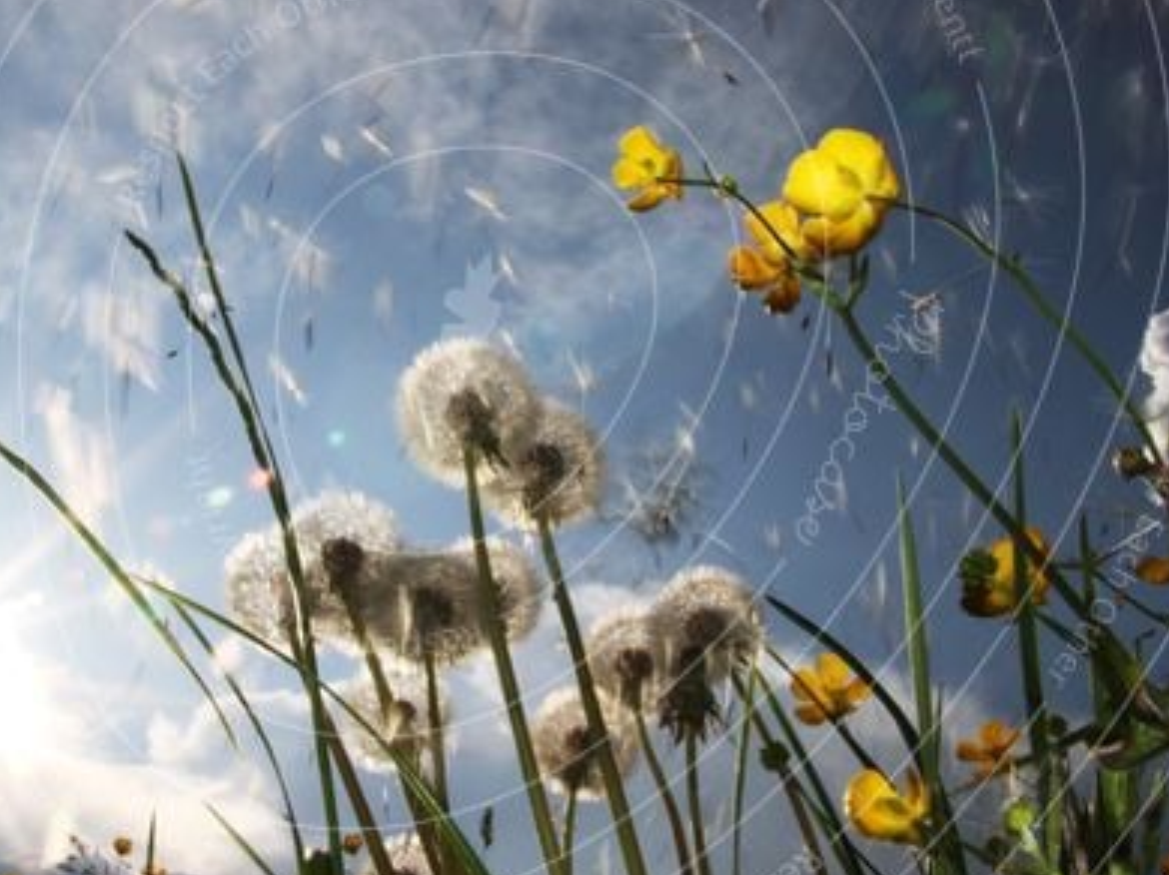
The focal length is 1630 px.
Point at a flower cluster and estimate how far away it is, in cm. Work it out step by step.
Location: (789, 220)
Edges: (615, 184), (903, 202)
Size in the image = √((903 − 615)² + (202 − 184)²) = 289 px
Actual size ≈ 6.0 cm
Distance = focal length × actual size ÷ size in the image = 1630 × 6.0 ÷ 289 = 33.8 cm
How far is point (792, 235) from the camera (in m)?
0.342
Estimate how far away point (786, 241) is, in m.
0.342
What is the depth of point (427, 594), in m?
0.429
